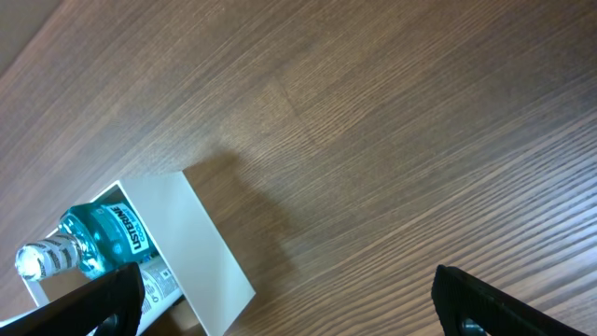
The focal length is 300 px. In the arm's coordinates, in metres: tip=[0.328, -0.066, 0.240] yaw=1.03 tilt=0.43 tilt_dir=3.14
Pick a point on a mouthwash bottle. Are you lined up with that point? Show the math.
Mouthwash bottle: pixel (103, 241)
Spot straight below the gripper: (349, 185)
Gap right in the picture: about -0.211 m
Gap up in the picture: about -0.044 m
Picture right, in the arm's axes = (cos(yaw), sin(yaw)) = (cos(1.03), sin(1.03)) = (0.515, 0.857)
Picture up, in the arm's axes = (-sin(yaw), cos(yaw)) = (-0.857, 0.515)
Move = gap right * picture right + gap up * picture up = -0.211 * (0.515, 0.857) + (-0.044) * (-0.857, 0.515) = (-0.071, -0.203) m
Goal = tip + move = (0.328, -0.066) + (-0.071, -0.203) = (0.257, -0.269) m
Length of the move = sqrt((-0.071)^2 + (-0.203)^2) = 0.215 m
Lined up (within 0.02 m)? 0.215 >= 0.02, so no
